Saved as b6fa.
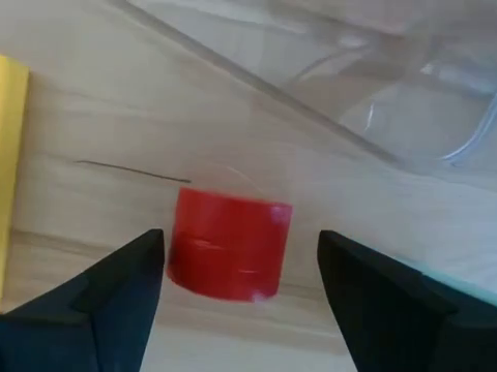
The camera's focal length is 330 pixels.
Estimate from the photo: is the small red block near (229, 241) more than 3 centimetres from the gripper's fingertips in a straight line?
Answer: No
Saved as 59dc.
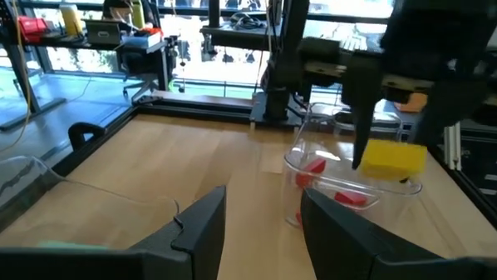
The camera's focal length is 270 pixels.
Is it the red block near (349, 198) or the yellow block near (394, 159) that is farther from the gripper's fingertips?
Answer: The red block
